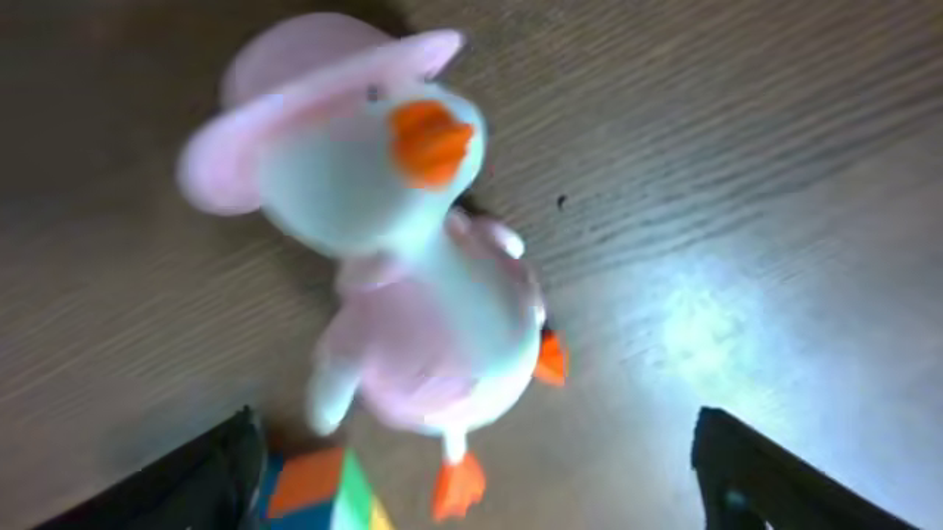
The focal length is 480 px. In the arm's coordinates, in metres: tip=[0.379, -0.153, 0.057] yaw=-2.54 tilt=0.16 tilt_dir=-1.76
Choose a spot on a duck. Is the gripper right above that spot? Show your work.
Duck: pixel (413, 280)
Spot straight below the gripper: (460, 400)
Error right in the picture ≈ -0.009 m
Error up in the picture ≈ 0.027 m
Picture right, in the arm's axes = (cos(yaw), sin(yaw)) = (cos(-2.54), sin(-2.54)) = (-0.824, -0.566)
Picture up, in the arm's axes = (-sin(yaw), cos(yaw)) = (0.566, -0.824)
Move = error right × picture right + error up × picture up = -0.009 × (-0.824, -0.566) + 0.027 × (0.566, -0.824) = (0.023, -0.017) m
New position = tip + move = (0.379, -0.153) + (0.023, -0.017) = (0.402, -0.170) m
Distance to move = √(0.023² + (-0.017)²) = 0.029 m
Lined up (within 0.02 m)? 0.029 ≥ 0.02, so no
